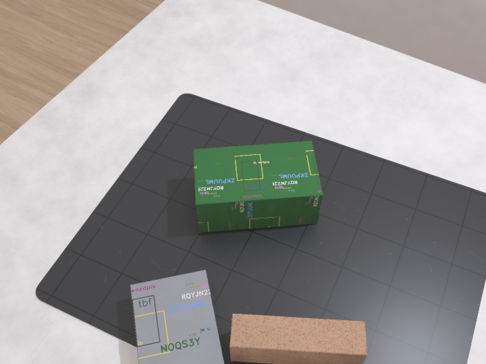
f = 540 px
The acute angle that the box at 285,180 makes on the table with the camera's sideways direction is 5 degrees.
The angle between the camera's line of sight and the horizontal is 54 degrees.
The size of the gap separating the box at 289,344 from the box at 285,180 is 12.4 cm.
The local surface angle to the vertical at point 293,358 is 0 degrees.
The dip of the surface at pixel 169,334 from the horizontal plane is 0 degrees.
